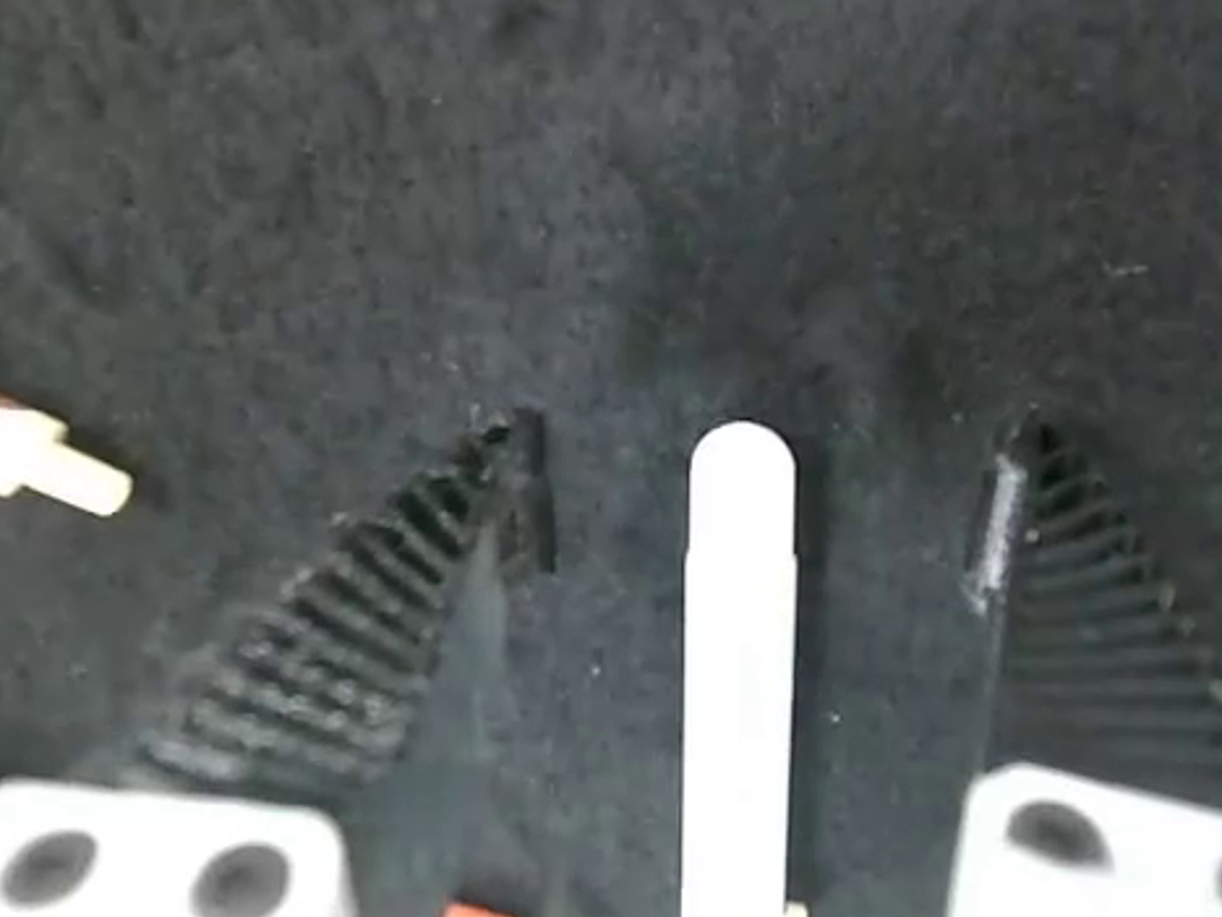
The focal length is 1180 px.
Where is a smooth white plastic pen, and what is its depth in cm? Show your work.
Pixel: (740, 698)
Endpoints: (685, 674), (792, 676)
Apparent size = sqrt((792 - 685)**2 + (676 - 674)**2) = 107 px
Real size ~ 1.4 cm
Distance = focal length * real size / apparent size = 1180 * 1.4 / 107 = 15.4 cm
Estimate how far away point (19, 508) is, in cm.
17.1
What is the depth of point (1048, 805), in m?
0.08
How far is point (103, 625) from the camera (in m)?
0.17
